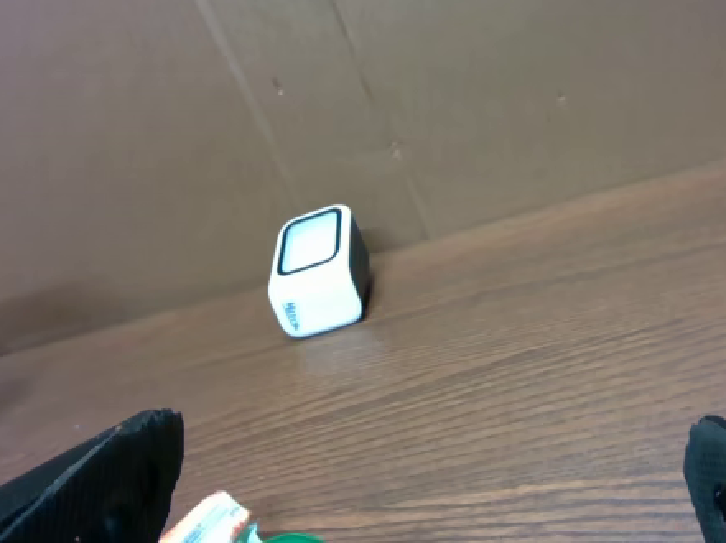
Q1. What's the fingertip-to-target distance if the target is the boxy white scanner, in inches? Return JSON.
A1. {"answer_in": 17.4}

